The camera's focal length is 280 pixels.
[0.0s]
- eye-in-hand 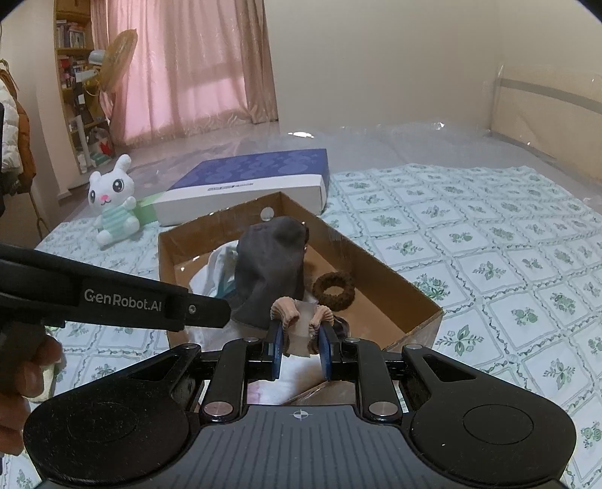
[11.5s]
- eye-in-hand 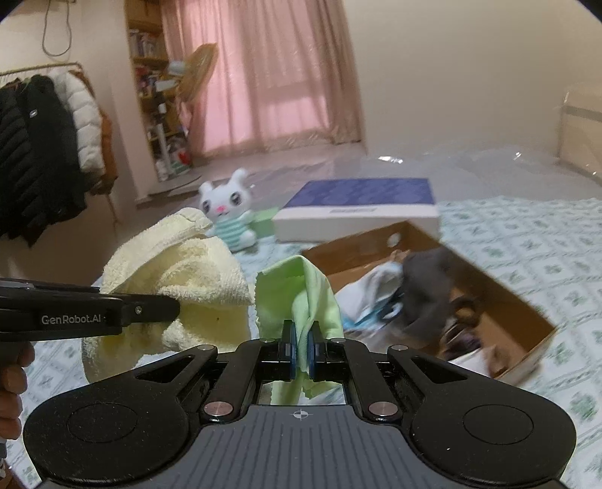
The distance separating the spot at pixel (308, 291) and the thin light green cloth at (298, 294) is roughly 0.9 centimeters.
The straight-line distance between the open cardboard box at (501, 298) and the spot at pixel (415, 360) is 30.9 centimeters.
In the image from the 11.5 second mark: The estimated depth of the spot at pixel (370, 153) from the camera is 130.1 centimeters.
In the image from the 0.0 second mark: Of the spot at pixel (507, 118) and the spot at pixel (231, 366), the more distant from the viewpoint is the spot at pixel (507, 118).
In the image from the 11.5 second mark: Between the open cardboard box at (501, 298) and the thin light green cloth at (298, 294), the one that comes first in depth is the thin light green cloth.
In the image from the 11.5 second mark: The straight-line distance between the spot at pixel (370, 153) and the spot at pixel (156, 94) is 135.7 centimeters.
